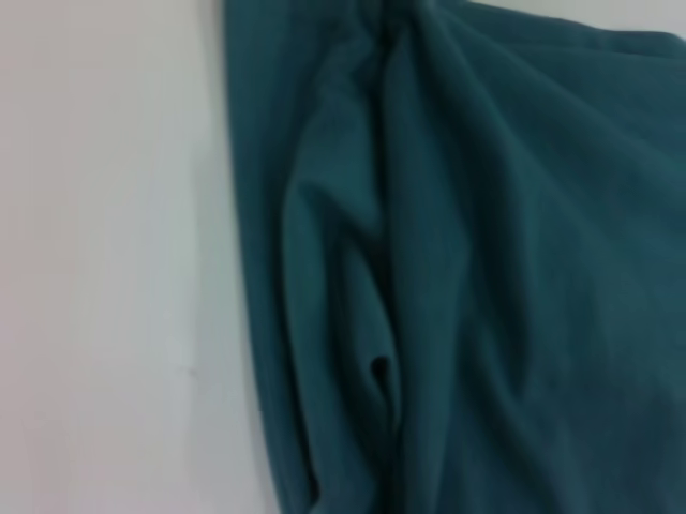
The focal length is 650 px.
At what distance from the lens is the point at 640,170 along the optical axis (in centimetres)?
27.0

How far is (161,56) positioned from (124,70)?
0.045 feet

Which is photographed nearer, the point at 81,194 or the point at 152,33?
the point at 81,194

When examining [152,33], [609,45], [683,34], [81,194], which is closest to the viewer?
[81,194]

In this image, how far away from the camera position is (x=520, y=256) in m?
0.22

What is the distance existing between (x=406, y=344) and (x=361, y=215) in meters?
0.04

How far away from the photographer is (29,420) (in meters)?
0.17

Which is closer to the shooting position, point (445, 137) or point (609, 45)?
point (445, 137)

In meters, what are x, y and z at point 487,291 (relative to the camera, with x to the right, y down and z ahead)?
(0.050, 0.010, 0.219)

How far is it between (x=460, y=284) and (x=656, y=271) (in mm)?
102

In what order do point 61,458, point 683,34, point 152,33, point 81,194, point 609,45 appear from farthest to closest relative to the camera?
point 683,34 > point 609,45 > point 152,33 > point 81,194 > point 61,458

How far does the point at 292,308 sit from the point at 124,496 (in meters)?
0.07

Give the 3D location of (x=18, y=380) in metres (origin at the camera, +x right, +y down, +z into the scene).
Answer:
(-0.084, 0.032, 0.175)

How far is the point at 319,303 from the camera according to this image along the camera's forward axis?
0.20 meters

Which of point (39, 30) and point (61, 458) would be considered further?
point (39, 30)

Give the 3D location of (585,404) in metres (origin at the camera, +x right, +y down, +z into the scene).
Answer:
(0.085, 0.049, 0.225)

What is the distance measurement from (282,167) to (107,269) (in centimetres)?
6.6

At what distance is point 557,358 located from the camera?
0.22 m

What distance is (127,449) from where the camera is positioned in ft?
0.59

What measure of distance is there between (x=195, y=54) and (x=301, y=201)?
0.07 metres

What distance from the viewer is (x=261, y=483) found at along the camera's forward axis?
193 millimetres

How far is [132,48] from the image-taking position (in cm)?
21.6

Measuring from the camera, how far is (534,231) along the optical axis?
22.7 centimetres
